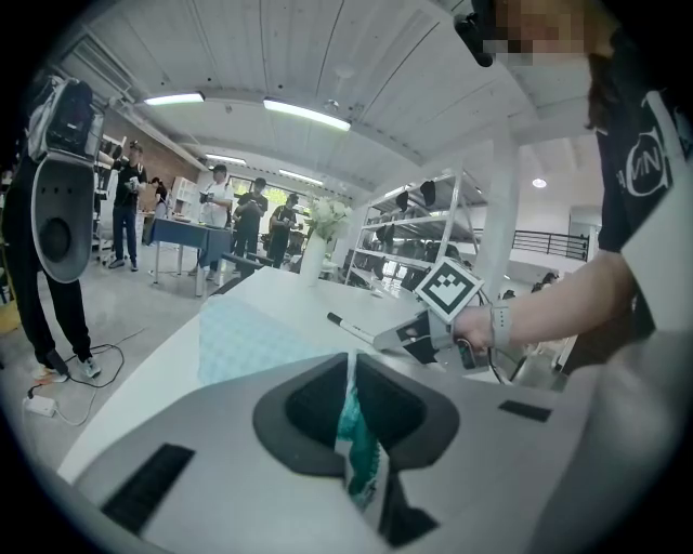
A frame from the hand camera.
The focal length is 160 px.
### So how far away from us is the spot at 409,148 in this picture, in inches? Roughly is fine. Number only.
89

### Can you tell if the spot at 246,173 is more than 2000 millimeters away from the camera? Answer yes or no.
yes

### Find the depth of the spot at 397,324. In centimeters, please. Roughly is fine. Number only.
46

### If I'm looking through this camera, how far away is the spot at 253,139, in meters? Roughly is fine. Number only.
2.68

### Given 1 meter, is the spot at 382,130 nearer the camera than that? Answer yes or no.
no

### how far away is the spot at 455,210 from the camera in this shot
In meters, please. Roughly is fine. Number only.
1.16

